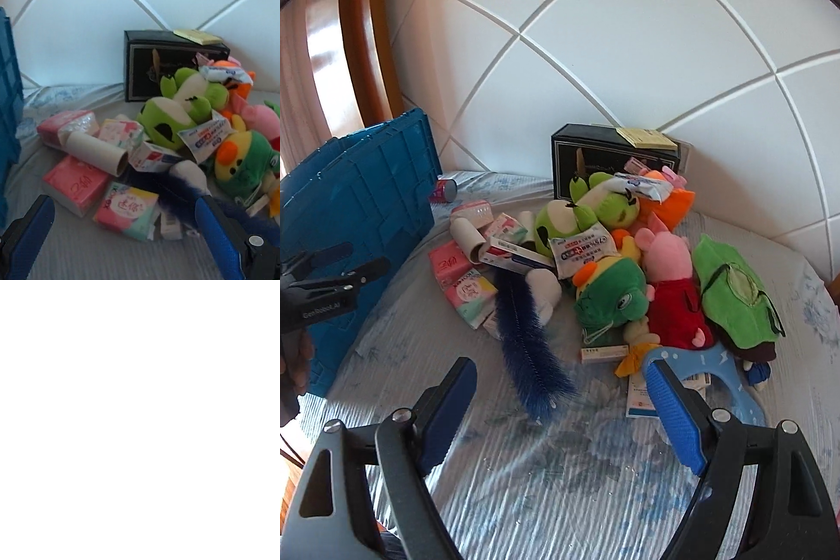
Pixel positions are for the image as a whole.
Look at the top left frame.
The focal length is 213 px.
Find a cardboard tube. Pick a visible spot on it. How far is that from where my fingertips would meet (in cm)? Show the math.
Where the fingertips would meet: at (126, 194), depth ≈ 13.1 cm
Cardboard tube: at (97, 152), depth ≈ 33.8 cm
Ahead = object depth − fingertip depth = 33.8 − 13.1 = 20.7 cm
Right of the fingertips ≈ -4.5 cm
Down from the fingertips ≈ -1.4 cm
Distance = √(ahead² + right² + down²) = √(20.7² + (-4.5)² + (-1.4)²) = 21.2 cm
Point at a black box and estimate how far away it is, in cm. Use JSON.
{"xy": [171, 63], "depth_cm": 51.4}
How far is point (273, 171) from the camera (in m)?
0.304
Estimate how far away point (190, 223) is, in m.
0.287
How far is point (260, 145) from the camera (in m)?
0.316
